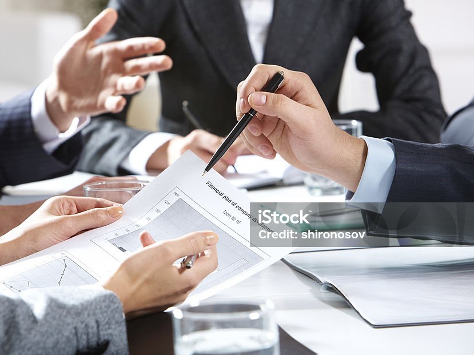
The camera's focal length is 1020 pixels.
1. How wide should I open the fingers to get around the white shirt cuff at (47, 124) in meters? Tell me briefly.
I'd put it at 0.07 m.
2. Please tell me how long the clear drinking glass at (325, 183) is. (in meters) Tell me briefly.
Around 0.11 m long.
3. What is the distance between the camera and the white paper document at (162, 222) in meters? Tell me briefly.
Roughly 0.96 m.
